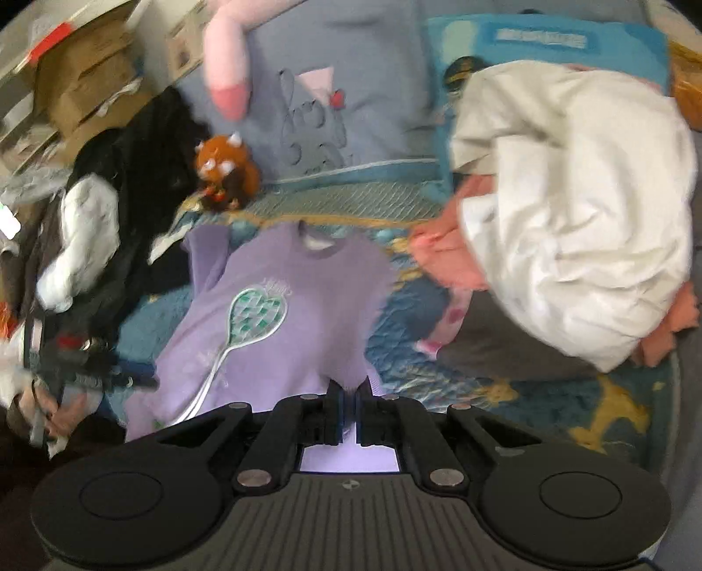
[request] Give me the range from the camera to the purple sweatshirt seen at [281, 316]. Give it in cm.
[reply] About 47.1cm.
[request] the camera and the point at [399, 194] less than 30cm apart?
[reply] no
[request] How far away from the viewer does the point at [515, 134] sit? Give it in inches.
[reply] About 11.5in from the camera.
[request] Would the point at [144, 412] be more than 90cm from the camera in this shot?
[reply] no
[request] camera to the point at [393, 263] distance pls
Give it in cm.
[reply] The point at [393, 263] sits about 48.6cm away.
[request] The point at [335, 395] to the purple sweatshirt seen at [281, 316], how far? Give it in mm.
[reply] My estimate is 379mm.
